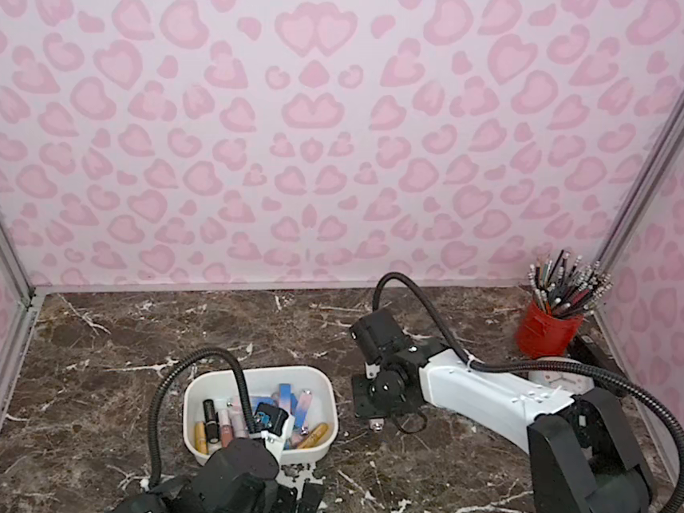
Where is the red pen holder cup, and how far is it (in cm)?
(539, 334), 105.5 cm
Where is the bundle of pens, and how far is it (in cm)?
(563, 286), 104.7 cm
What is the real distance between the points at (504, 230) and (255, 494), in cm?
85.4
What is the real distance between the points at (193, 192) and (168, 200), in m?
0.051
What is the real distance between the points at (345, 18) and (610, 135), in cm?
50.6
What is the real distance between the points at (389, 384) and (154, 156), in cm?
59.8
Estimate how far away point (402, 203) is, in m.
1.135
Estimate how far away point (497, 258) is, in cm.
123.5
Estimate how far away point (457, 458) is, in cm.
98.9
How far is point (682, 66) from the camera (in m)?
0.927
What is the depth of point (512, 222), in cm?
116.8
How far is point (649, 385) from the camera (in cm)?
111.7
